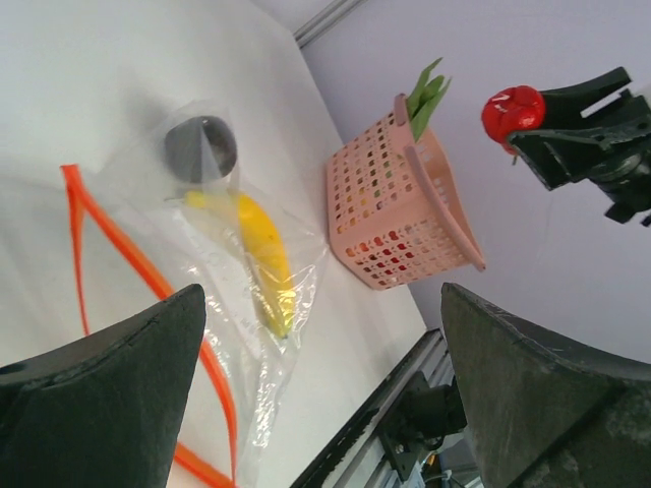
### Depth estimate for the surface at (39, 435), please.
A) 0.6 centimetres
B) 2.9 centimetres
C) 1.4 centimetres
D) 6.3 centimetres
D) 6.3 centimetres

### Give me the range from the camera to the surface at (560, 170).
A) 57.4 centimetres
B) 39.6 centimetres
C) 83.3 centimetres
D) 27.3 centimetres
B) 39.6 centimetres

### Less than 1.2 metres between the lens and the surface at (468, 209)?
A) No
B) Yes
B) Yes

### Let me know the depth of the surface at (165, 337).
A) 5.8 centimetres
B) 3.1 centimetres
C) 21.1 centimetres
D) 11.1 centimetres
D) 11.1 centimetres

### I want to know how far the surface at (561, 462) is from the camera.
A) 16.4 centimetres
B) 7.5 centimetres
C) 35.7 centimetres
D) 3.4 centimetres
B) 7.5 centimetres

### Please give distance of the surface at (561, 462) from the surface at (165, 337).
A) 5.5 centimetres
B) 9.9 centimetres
B) 9.9 centimetres

